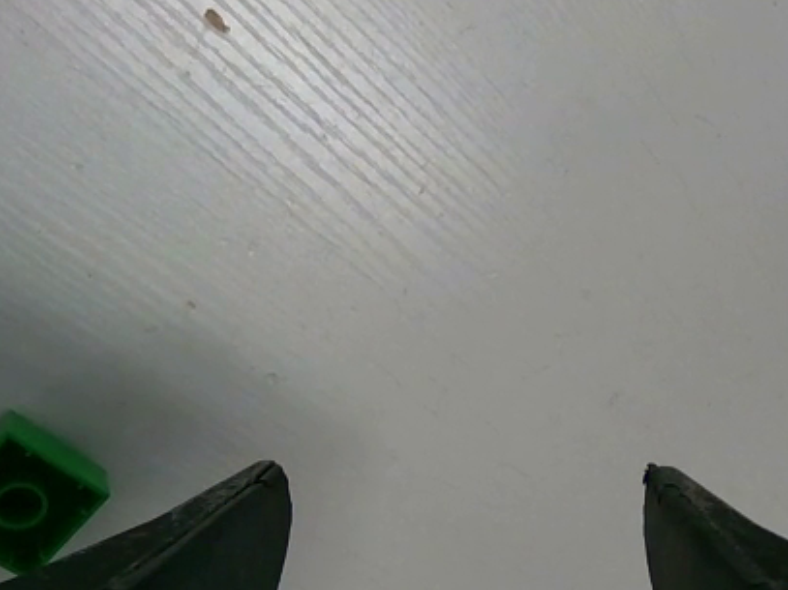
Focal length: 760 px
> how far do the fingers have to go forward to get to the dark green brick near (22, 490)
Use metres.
0.025
